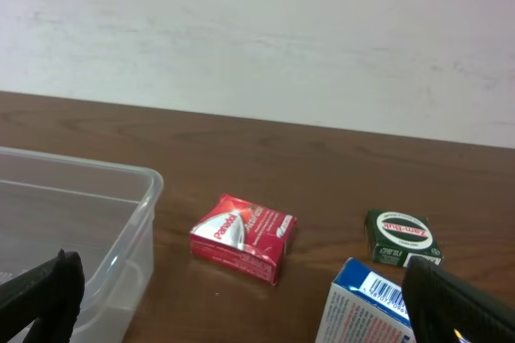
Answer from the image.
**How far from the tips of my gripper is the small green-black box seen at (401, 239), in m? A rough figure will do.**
0.28 m.

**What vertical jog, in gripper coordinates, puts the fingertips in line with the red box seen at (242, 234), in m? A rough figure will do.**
0.11 m down.

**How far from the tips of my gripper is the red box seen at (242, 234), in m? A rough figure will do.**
0.21 m.

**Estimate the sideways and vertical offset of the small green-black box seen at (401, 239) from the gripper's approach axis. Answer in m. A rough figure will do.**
0.16 m to the right, then 0.13 m down.

